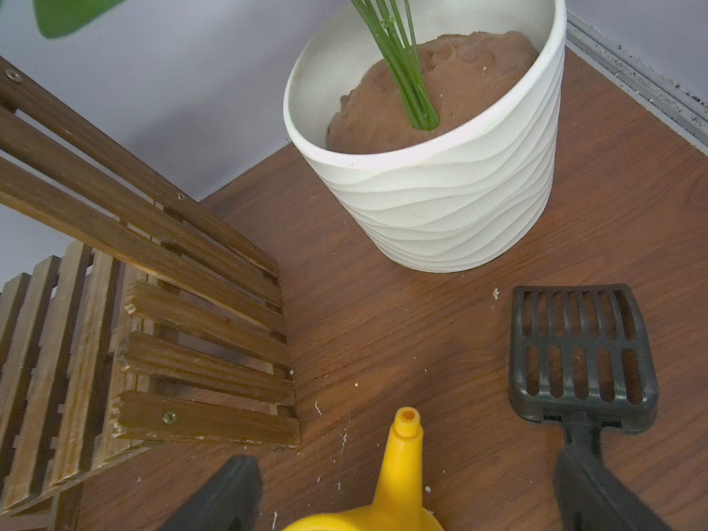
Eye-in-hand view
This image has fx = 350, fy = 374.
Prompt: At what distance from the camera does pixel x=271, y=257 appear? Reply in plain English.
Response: Looks like 18.1 inches.

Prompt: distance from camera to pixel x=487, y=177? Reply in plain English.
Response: I'd estimate 8.8 inches.

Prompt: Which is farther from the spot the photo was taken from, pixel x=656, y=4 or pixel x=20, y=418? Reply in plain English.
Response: That would be pixel x=656, y=4.

